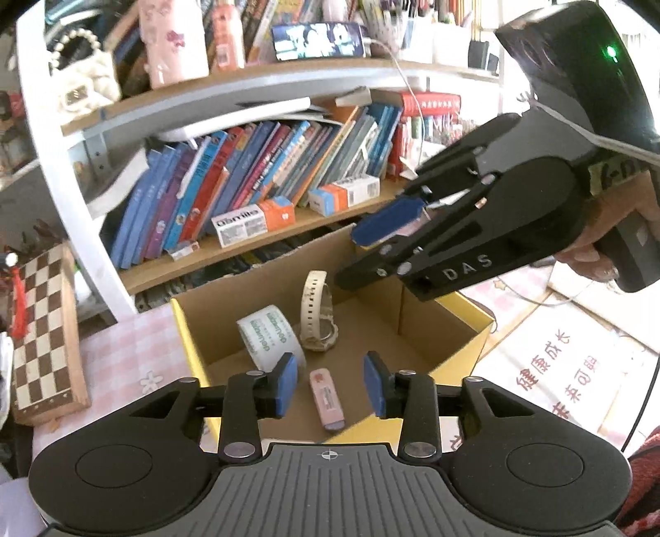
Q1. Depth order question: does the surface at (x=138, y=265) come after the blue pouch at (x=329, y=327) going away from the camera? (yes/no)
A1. This photo doesn't show any blue pouch.

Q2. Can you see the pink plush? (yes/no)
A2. No.

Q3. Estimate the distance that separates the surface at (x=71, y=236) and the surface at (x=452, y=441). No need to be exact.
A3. 55 cm.

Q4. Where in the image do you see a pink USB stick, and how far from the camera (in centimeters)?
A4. (x=326, y=398), 30 cm

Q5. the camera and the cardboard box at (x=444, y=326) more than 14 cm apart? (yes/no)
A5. Yes.

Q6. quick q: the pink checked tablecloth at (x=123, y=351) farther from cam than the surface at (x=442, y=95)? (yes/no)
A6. No.

